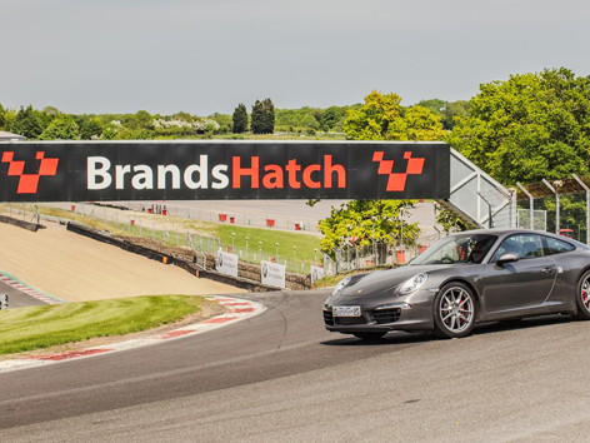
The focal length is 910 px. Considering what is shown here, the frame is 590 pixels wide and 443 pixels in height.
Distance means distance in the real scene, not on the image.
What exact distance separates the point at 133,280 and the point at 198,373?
4630cm

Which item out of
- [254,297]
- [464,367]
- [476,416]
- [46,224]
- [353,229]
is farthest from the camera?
[46,224]

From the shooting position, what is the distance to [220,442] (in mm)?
6385

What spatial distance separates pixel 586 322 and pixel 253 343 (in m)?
4.47

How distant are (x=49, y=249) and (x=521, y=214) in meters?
42.2

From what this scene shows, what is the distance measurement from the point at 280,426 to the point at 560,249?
258 inches

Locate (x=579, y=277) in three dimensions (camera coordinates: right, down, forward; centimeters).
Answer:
(373, 73, 1189)

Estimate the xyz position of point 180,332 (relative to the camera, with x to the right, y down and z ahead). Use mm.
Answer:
(-2043, 1976, 16198)

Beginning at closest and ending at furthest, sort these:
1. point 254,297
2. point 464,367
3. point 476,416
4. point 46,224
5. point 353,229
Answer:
1. point 476,416
2. point 464,367
3. point 254,297
4. point 353,229
5. point 46,224

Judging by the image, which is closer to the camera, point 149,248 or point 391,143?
point 391,143

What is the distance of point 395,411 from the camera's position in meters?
7.08

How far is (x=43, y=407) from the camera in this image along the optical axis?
27.0ft

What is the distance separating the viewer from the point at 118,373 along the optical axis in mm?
10369

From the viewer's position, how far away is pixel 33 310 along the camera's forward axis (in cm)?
2450

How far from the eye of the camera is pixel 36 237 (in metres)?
69.6

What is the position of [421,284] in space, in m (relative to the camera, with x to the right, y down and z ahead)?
(1.52, 0.76, 10.86)

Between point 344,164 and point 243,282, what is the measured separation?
23.6m

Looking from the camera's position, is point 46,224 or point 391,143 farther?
point 46,224

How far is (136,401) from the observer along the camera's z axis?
8.25 m

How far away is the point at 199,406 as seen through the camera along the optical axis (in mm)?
7767

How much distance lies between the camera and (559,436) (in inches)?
240

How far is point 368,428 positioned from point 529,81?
65057 mm

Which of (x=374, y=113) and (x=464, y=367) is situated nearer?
(x=464, y=367)
